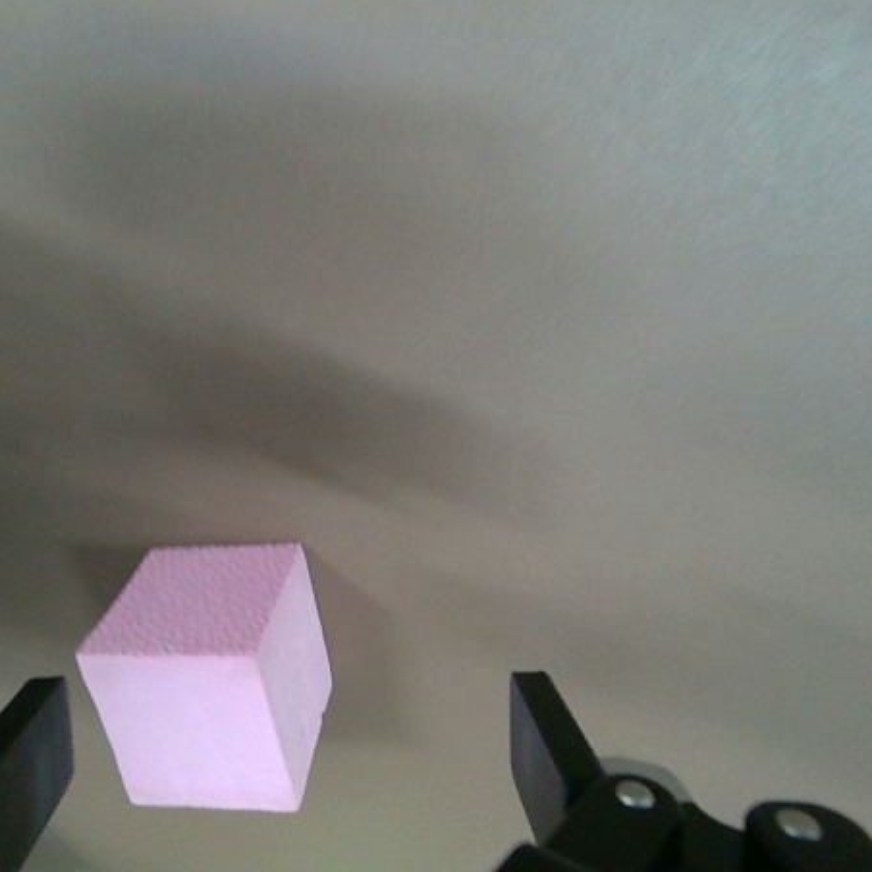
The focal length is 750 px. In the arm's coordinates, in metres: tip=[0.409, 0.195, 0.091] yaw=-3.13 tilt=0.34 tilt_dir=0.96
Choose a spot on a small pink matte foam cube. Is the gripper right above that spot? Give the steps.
Small pink matte foam cube: at (207, 660)
Going straight down, the gripper lands at: (366, 482)
Gap right in the image: about -0.037 m
Gap up in the image: about -0.034 m
Image right, in the arm's axes = (cos(yaw), sin(yaw)) = (cos(-3.13), sin(-3.13)) = (-1.000, -0.012)
Image up, in the arm's axes = (-sin(yaw), cos(yaw)) = (0.012, -1.000)
Move = gap right * image right + gap up * image up = -0.037 * (-1.000, -0.012) + (-0.034) * (0.012, -1.000) = (0.037, 0.034) m
Goal = tip + move = (0.409, 0.195) + (0.037, 0.034) = (0.446, 0.229) m
Length of the move = sqrt(0.037^2 + 0.034^2) = 0.050 m
Lined up (within 0.02 m)? 0.050 >= 0.02, so no
